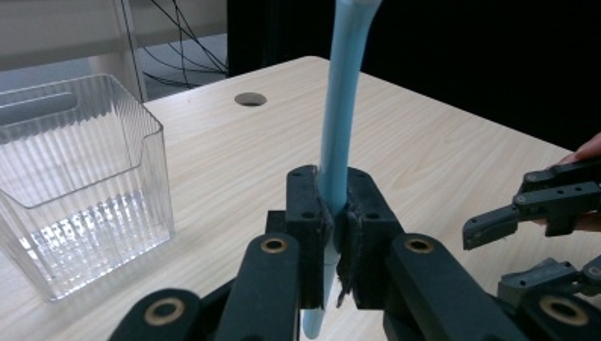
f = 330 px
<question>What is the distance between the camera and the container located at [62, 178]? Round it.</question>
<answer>about 26 cm</answer>
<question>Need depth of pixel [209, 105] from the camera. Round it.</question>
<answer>about 48 cm</answer>
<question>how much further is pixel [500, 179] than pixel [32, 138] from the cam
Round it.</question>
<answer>about 16 cm</answer>
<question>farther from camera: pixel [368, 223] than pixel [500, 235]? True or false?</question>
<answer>false</answer>
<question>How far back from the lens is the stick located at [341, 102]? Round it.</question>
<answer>about 8 cm</answer>
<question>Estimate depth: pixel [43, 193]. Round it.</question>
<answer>about 26 cm</answer>
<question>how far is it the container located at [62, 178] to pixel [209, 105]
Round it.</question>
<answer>about 24 cm</answer>
